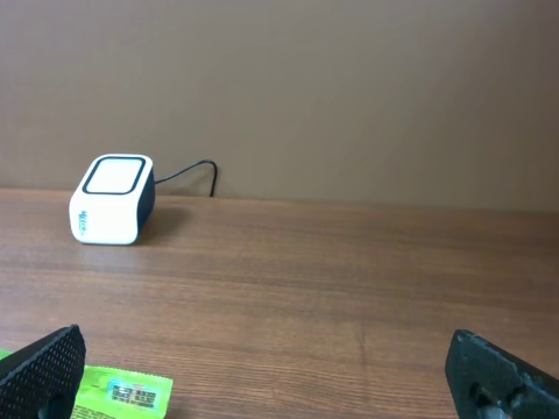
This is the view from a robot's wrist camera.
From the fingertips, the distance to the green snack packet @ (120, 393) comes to 0.223 meters.
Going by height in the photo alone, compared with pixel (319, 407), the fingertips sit higher.
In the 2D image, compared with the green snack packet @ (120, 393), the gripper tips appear higher.
